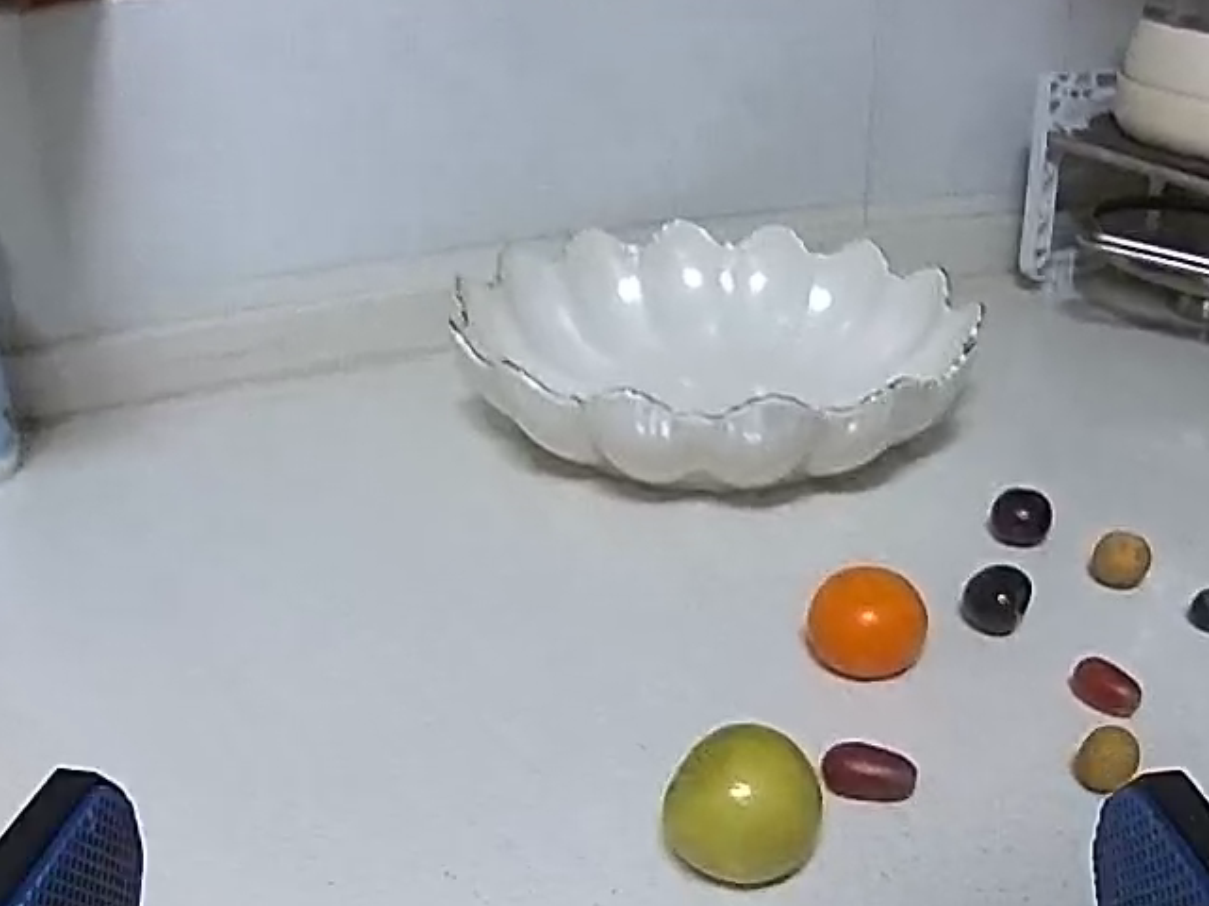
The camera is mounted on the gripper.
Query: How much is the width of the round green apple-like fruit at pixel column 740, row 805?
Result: 4.7 cm
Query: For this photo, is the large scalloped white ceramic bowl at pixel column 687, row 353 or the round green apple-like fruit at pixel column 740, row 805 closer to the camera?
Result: the round green apple-like fruit
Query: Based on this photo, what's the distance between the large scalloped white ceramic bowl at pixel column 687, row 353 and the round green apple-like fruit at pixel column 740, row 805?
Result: 41.2 cm
